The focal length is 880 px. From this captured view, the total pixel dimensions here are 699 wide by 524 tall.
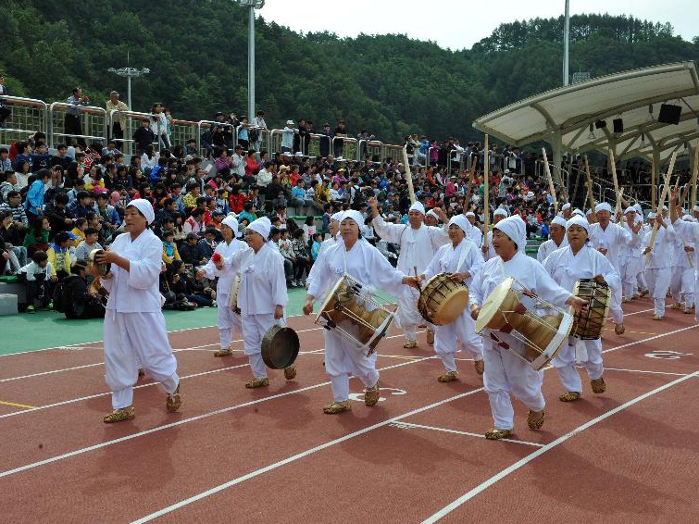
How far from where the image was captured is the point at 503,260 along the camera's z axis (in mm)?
7888

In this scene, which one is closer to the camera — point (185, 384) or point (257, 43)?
point (185, 384)

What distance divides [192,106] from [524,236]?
40926 mm

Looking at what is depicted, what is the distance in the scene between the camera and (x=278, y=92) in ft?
162

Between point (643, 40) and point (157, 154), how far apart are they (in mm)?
66011

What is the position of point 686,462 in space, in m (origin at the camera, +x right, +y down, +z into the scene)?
(2.65, 1.57, 6.87)

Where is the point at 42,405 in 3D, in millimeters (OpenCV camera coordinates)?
(-3113, 1458, 8932)

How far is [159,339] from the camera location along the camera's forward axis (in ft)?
27.3

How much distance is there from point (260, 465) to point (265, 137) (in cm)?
2064

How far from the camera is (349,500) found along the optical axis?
6028 millimetres

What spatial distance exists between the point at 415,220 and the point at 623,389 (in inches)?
166

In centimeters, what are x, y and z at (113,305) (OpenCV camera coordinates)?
(-221, 41, 825)

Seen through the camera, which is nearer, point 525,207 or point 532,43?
point 525,207

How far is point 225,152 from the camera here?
22.9 metres

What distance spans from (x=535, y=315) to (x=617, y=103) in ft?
65.4

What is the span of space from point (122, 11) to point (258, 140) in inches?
1148

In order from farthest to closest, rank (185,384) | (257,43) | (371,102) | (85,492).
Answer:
1. (371,102)
2. (257,43)
3. (185,384)
4. (85,492)

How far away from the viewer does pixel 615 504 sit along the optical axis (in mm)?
5962

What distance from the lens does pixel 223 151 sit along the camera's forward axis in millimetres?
22880

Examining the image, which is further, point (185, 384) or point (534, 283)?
point (185, 384)

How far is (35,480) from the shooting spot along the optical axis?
256 inches

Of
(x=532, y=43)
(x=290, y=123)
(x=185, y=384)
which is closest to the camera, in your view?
(x=185, y=384)

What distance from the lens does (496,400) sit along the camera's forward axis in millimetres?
7604
